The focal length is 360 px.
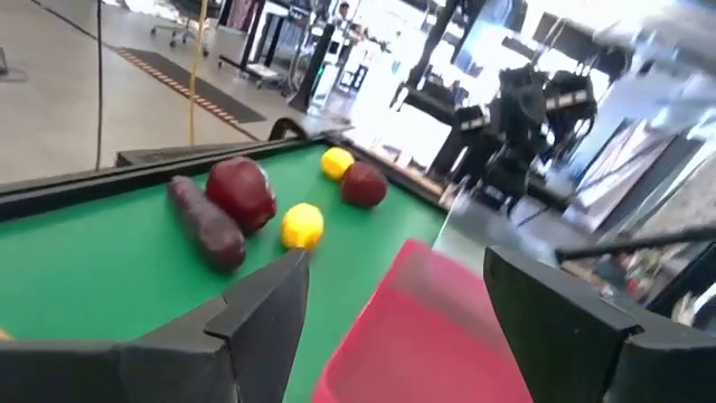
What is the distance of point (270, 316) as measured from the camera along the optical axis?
7.6 centimetres

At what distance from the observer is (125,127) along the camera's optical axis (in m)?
2.226

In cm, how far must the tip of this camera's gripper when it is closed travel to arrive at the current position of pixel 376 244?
41.2

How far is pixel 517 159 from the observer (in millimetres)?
646

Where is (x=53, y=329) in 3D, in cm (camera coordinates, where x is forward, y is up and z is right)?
(23.6, -8.2, -20.2)

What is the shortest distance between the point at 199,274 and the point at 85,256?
0.089 m

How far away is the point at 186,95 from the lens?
10.197 feet

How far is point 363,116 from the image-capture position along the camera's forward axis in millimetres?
4501

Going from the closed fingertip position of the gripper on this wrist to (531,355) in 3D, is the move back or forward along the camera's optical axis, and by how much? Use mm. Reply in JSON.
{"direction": "back", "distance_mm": 29}

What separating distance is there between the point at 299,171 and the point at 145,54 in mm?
3932

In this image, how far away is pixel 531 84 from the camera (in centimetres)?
53.1

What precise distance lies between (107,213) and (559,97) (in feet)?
1.832

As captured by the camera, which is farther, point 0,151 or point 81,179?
point 0,151

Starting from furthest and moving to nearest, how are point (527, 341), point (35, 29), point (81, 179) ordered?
1. point (35, 29)
2. point (81, 179)
3. point (527, 341)

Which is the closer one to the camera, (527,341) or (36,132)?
(527,341)

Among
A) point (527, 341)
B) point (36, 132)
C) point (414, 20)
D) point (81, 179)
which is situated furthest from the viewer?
point (414, 20)

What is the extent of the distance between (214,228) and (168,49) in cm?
462.7

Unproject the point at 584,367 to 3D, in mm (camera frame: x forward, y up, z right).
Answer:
(64, -29, 40)

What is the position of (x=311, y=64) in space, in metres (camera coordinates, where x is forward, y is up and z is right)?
(4.404, 1.719, -0.602)

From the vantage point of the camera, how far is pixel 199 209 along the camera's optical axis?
0.352 meters

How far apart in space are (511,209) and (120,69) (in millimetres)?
3429

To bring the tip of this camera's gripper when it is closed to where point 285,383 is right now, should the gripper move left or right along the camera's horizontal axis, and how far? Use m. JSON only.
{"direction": "left", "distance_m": 0.028}

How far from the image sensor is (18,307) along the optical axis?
0.239m

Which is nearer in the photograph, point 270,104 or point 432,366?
point 432,366

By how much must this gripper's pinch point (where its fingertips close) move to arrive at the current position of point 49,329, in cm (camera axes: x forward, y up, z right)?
(12.6, -6.2, -21.4)

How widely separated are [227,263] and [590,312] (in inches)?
12.30

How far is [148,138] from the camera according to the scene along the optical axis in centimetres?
224.2
